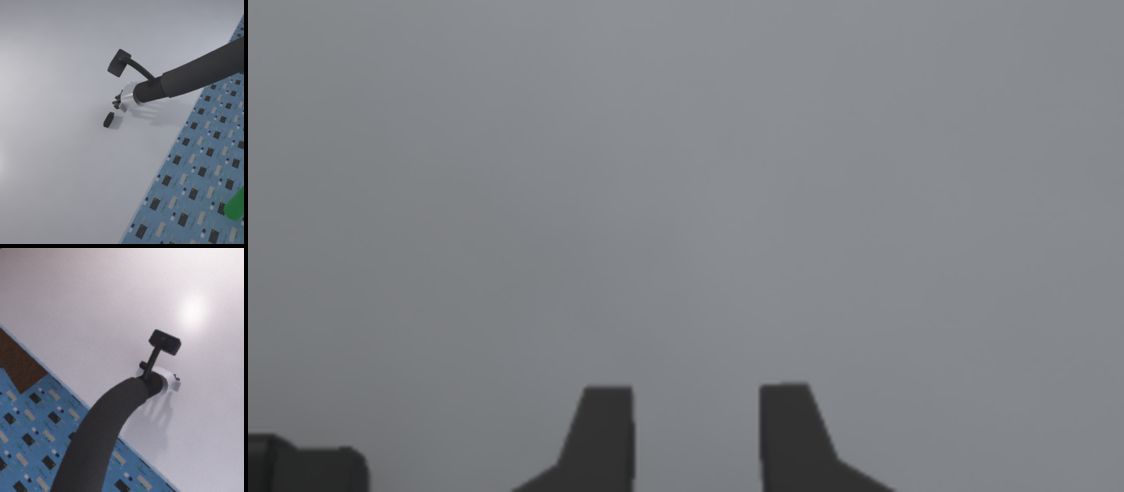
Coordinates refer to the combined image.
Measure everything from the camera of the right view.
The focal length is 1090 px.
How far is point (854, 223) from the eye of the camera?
6.13 inches

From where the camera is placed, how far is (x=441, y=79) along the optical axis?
6.13 inches

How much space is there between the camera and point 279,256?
0.146m

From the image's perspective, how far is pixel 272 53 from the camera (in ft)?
0.506

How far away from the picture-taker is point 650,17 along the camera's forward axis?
0.162 m

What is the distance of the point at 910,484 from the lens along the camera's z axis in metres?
0.146
